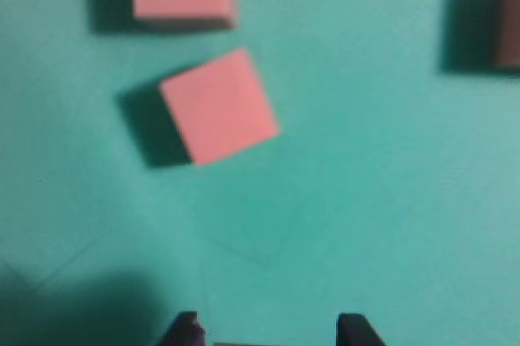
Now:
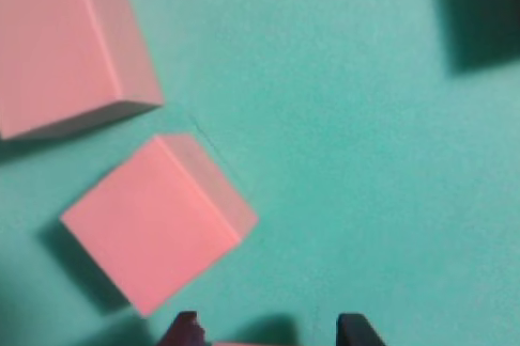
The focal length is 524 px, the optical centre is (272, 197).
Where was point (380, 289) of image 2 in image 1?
[345, 205]
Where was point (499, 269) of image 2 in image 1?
[427, 212]
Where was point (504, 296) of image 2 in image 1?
[425, 231]
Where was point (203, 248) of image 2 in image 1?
[249, 130]
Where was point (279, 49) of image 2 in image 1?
[329, 18]
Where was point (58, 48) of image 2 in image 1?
out of view
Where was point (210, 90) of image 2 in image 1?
[272, 30]
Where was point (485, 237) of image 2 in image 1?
[425, 188]
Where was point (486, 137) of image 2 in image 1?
[446, 121]
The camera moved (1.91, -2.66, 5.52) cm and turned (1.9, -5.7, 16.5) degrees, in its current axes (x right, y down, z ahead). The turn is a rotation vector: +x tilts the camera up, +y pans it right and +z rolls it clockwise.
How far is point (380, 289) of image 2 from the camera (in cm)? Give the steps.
In image 1: (345, 205)
Lens distortion: small
Corrected for the turn = (345, 205) rotated by (-1.9, 5.7, -16.5) degrees = (400, 193)
Parallax in y = 193 - 289 = -96 px
Pixels from centre = 193 - 197 = -4 px
Depth = (focal length * move down - pixels from centre * move ahead) / parallax = (524 * (-2.66) - (-4) * 5.52) / (-96) = (-1393.84 - (-22.08)) / (-96) = -1371.76 / (-96) = 14.3 cm
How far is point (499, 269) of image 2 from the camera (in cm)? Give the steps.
In image 1: (427, 212)
Lens distortion: small
Corrected for the turn = (427, 212) rotated by (-1.9, 5.7, -16.5) degrees = (485, 176)
Parallax in y = 176 - 269 = -93 px
Pixels from centre = 176 - 197 = -21 px
Depth = (focal length * move down - pixels from centre * move ahead) / parallax = (524 * (-2.66) - (-21) * 5.52) / (-93) = (-1393.84 - (-115.92)) / (-93) = -1277.92 / (-93) = 13.7 cm
